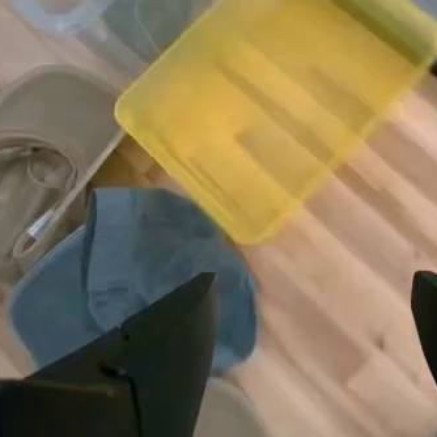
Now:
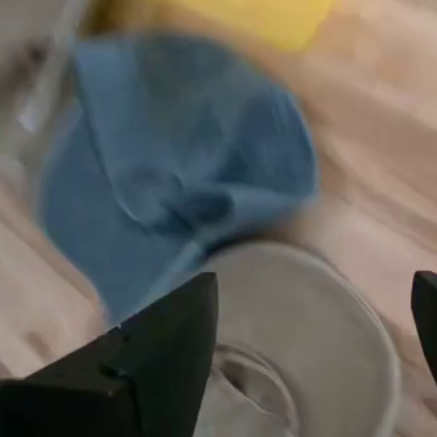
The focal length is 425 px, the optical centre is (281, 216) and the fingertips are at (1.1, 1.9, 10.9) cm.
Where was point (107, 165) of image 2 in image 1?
[90, 278]
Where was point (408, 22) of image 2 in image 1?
[335, 250]
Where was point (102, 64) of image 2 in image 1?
[114, 203]
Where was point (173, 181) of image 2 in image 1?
[138, 299]
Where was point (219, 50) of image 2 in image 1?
[206, 218]
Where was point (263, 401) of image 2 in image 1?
out of view
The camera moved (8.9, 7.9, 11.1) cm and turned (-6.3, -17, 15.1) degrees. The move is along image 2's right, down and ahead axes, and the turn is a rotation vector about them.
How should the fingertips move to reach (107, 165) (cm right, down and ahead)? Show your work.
In image 1: (90, 278)
Lens distortion: small
With the camera's turn undone = (90, 278) rotated by (6.3, 17, -15.1) degrees = (242, 256)
Disparity in x = 242 - 107 = 135 px
Pixels from centre = 242 - 281 = -39 px
Depth = (focal length · move right - pixels from centre · move ahead) / disparity = (425 · 8.9 - (-39) · 11.1) / 135 = (3782.5 - (-432.9)) / 135 = 4215.4 / 135 = 31.2 cm
Right of the camera = (x - centre x) · depth / focal length = (107 - 281) · 31.2 / 425 = -12.8 cm
Down from the camera = (y - centre y) · depth / focal length = (165 - 216) · 31.2 / 425 = -3.7 cm
Offset = (right, down, depth) - fingertips = (-12.8, -3.7, 31.2) - (1.1, 1.9, 10.9) = (-13.9, -5.6, 20.3) cm
Would closing now pinch that exact spot? no
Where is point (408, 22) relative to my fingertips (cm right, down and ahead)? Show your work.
In image 1: (335, 250)
Lens distortion: small
With the camera's turn undone = (335, 250) rotated by (6.3, 17, -15.1) degrees = (472, 170)
Disparity in y = 170 - 22 = 148 px
Pixels from centre = 170 - 216 = -46 px
Depth = (focal length · move down - pixels from centre · move ahead) / disparity = (425 · 7.9 - (-46) · 11.1) / 148 = (3357.5 - (-510.6)) / 148 = 3868.1 / 148 = 26.1 cm
Right of the camera = (x - centre x) · depth / focal length = (408 - 281) · 26.1 / 425 = 7.8 cm
Down from the camera = (y - centre y) · depth / focal length = (22 - 216) · 26.1 / 425 = -11.9 cm
Offset = (right, down, depth) - fingertips = (7.8, -11.9, 26.1) - (1.1, 1.9, 10.9) = (6.7, -13.8, 15.2) cm
Would closing now pinch that exact spot? no
